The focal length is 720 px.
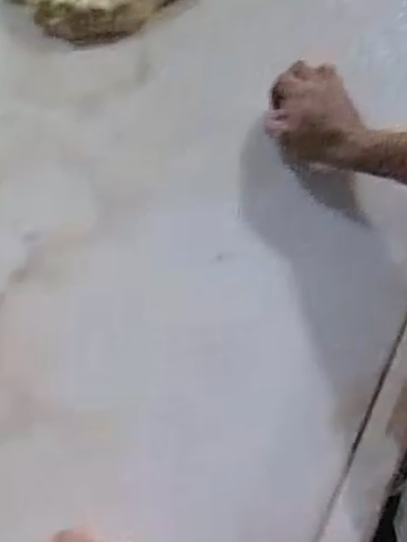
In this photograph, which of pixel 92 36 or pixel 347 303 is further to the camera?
pixel 92 36

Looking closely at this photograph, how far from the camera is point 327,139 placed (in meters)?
0.68

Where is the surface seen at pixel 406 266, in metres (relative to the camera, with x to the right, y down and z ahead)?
(0.179, -0.004, 0.649)

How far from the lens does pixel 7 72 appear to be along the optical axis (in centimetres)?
76.4

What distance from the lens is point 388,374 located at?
615 millimetres

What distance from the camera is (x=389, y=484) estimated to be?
1.857 feet

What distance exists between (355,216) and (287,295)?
9.6 cm

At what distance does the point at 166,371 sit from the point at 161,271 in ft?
0.30

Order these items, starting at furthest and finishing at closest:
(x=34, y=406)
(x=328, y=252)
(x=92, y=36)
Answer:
1. (x=92, y=36)
2. (x=328, y=252)
3. (x=34, y=406)

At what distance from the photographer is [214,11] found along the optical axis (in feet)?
2.72

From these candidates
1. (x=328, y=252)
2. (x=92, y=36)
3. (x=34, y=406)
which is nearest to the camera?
(x=34, y=406)

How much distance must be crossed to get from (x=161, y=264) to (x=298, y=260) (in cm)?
12.4

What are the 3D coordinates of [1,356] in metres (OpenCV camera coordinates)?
(-0.175, 0.074, 0.609)

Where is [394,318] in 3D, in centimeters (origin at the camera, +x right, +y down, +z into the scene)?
(16.7, 4.2, 64.6)

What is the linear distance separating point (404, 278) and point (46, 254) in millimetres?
324

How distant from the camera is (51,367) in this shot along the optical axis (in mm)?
613

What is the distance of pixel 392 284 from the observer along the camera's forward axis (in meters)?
0.65

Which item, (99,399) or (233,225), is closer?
(99,399)

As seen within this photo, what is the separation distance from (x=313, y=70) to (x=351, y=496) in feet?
1.35

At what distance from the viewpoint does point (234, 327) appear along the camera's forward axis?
0.65 meters

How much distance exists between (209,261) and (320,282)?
0.10m

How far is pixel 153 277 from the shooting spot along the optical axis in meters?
0.66

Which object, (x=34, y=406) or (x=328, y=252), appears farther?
(x=328, y=252)
